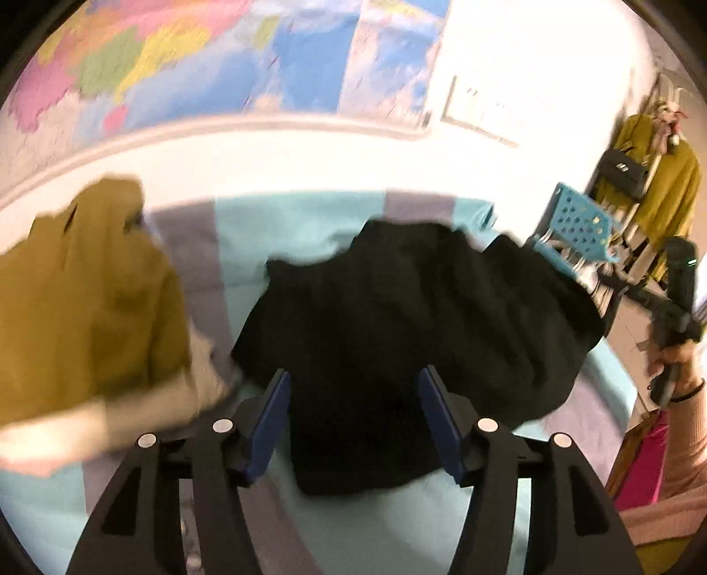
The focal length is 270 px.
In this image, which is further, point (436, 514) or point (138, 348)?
point (436, 514)

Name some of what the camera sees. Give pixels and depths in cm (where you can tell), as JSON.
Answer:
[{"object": "black garment", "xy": [419, 318]}, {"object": "colourful map", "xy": [199, 56]}, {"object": "mustard-yellow garment", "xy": [89, 300]}, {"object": "teal perforated basket", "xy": [578, 220], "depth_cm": 59.2}]

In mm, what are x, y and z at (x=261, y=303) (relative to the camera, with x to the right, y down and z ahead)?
(-86, -1, 237)

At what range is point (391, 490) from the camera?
0.17 m

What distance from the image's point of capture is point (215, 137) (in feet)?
0.83

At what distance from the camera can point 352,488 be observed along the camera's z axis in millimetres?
156

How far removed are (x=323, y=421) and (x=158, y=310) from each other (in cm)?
13.7

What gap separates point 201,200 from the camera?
0.29m

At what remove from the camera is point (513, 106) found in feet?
1.15

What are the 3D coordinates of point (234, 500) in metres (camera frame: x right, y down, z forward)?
(-0.029, 0.046, 0.046)

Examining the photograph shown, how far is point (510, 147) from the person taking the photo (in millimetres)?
433

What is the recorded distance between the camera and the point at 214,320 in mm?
234

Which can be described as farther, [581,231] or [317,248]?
[581,231]

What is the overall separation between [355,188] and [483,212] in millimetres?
318

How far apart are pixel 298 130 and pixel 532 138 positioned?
0.51 m

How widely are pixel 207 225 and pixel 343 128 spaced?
0.730 ft

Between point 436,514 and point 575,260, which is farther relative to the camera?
point 575,260

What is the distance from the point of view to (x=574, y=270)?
659 mm
